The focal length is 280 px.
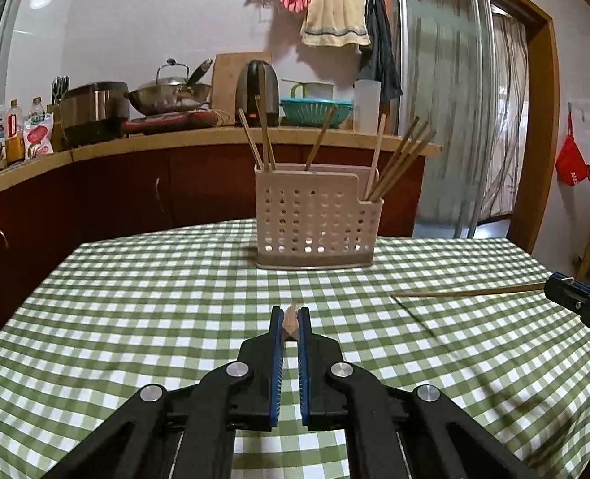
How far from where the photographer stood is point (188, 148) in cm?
68.1

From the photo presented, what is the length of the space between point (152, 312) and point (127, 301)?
49 millimetres

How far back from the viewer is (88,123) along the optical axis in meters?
0.70

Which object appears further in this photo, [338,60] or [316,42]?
[338,60]

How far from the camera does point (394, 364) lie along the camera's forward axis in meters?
0.25

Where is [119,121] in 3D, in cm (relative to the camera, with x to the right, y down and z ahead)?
(-65.6, -45.1, 81.8)

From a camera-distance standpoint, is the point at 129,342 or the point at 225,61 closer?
the point at 129,342

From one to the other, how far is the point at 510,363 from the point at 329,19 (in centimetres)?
131.8

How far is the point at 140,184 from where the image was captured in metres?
0.71

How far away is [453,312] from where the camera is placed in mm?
320

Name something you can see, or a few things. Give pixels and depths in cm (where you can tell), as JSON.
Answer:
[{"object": "green checked tablecloth", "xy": [156, 299], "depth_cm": 32.5}, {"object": "wooden chopstick", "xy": [289, 319]}, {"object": "kitchen counter", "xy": [111, 147], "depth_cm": 64.2}, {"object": "pale perforated utensil holder", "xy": [317, 223], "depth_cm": 38.5}]

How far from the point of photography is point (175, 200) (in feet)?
2.42

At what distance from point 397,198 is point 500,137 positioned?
1538mm

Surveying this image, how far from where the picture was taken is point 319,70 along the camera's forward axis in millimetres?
1102

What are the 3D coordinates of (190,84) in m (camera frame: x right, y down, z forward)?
(-0.319, -0.484, 0.714)

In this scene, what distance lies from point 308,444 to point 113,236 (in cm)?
86.1

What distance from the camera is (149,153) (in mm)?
673

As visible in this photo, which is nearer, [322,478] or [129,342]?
[322,478]
